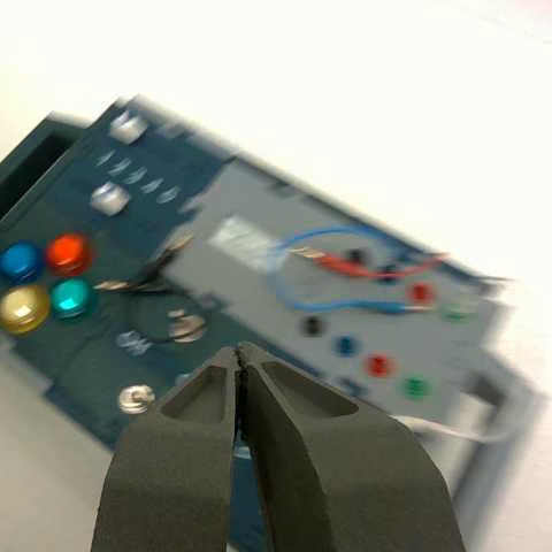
Any idea how wide the red button located at (67, 252) is? (Unit: cm) Digits only. 3.0
